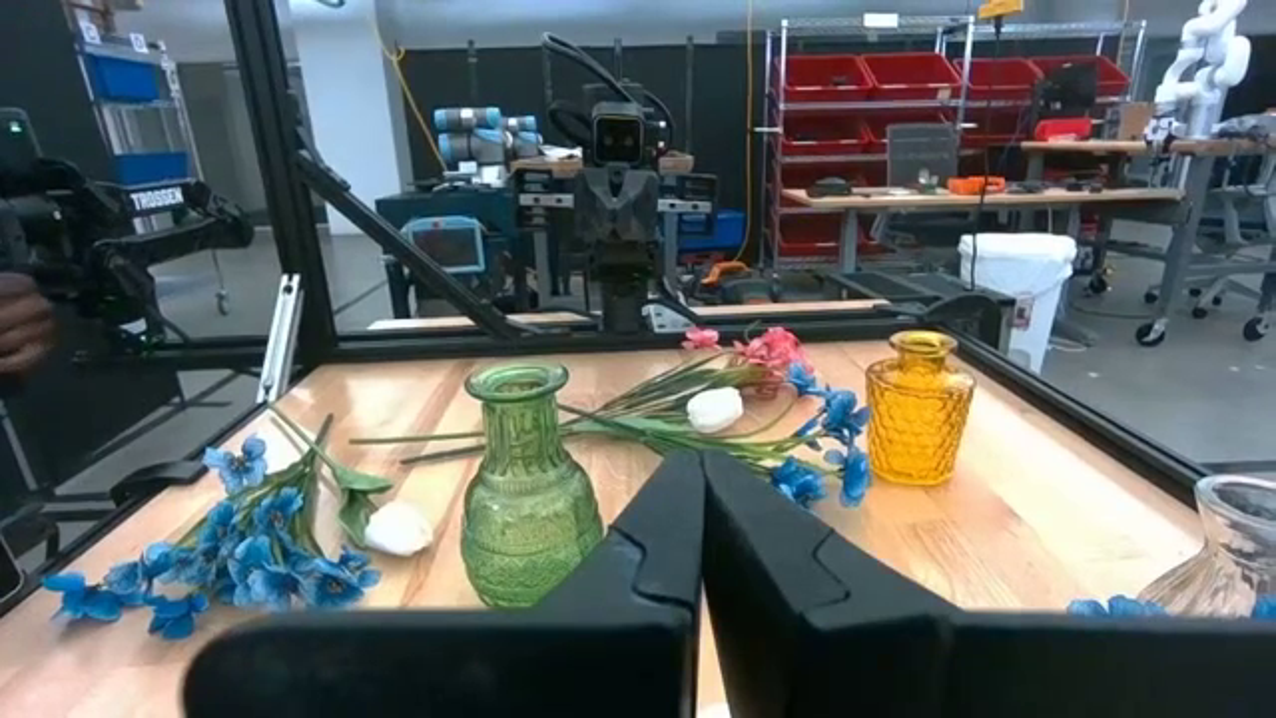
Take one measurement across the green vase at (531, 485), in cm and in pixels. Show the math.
Real span ≈ 6.1 cm
Endpoints: (469, 485), (591, 485)
Apparent span = 591 − 469 = 122 px
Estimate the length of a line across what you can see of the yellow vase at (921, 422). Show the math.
Real span ≈ 10.6 cm
Endpoints: (921, 332), (921, 483)
Apparent span = 483 − 332 = 151 px
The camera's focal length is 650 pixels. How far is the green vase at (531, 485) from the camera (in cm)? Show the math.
Depth = focal length × real span ÷ apparent span = 650 × 6.1 ÷ 122 = 32.5 cm
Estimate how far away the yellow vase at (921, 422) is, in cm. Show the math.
Depth = focal length × real span ÷ apparent span = 650 × 10.6 ÷ 151 = 45.6 cm
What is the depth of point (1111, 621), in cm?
3.5
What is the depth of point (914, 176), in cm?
359.5
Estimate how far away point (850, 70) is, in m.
4.01
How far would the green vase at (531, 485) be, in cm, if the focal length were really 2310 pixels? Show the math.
Depth = focal length × real span ÷ apparent span = 2310 × 6.1 ÷ 122 = 115.5 cm
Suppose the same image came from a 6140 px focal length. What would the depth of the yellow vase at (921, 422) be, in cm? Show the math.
Depth = focal length × real span ÷ apparent span = 6140 × 10.6 ÷ 151 = 431.0 cm
